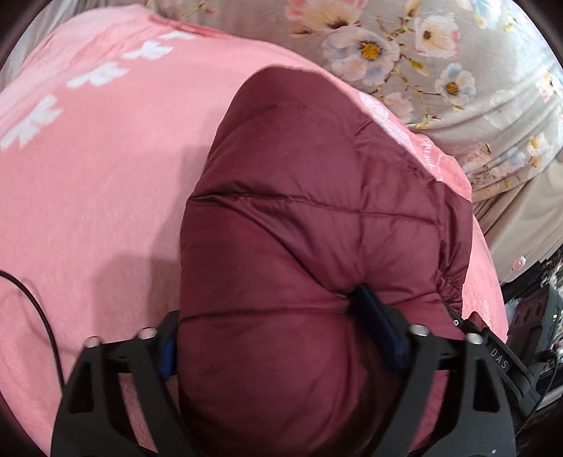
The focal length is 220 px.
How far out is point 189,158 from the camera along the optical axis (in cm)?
17.5

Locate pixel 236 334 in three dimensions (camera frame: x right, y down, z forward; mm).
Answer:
(-15, 36, 67)

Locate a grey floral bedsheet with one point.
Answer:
(439, 59)

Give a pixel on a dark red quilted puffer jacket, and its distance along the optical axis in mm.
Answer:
(316,196), 96 mm

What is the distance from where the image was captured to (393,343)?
6.5 cm

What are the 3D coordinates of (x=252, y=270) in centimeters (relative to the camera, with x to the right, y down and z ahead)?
(-1.0, 1.5, 7.7)

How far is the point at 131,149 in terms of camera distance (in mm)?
154

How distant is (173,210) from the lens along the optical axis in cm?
14.4

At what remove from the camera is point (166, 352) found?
64 mm

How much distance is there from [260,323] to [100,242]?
12.4 cm

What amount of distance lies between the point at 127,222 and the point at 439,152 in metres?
0.853

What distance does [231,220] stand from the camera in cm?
8.8

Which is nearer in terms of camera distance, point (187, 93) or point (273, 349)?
point (273, 349)

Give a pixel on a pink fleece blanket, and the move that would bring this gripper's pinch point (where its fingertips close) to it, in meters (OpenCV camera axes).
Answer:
(105,168), offset (-0.148, -0.085, 0.004)

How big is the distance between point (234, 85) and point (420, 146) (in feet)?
1.982

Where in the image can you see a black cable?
[38, 309]

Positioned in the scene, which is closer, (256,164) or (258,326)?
(258,326)

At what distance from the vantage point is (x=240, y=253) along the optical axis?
0.263 feet

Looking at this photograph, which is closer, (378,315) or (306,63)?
(378,315)

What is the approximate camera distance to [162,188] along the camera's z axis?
14.9cm

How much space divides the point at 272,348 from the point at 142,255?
10.5 centimetres
